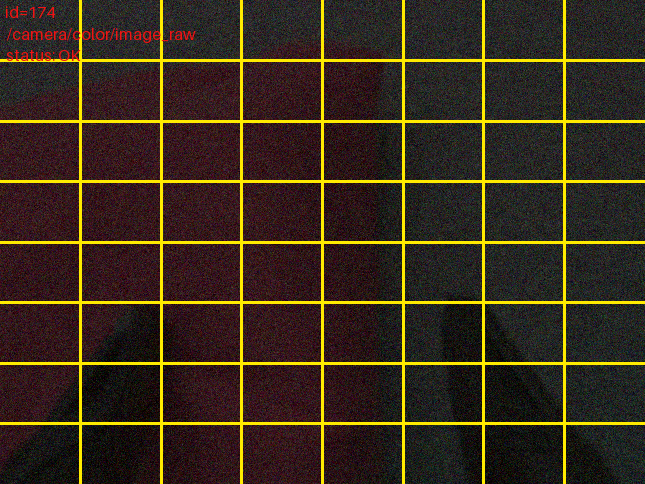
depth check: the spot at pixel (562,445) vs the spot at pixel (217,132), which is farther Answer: spot at pixel (217,132)
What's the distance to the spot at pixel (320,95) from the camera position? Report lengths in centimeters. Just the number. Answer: 12.7
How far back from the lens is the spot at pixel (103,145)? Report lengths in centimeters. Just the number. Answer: 11.7
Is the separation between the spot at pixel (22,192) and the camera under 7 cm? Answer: no
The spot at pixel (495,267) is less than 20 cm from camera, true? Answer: yes
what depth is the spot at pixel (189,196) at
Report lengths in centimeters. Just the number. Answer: 11.1
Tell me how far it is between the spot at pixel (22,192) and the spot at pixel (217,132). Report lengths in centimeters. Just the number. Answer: 3.4
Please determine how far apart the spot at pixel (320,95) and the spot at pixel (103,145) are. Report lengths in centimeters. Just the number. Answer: 4.0
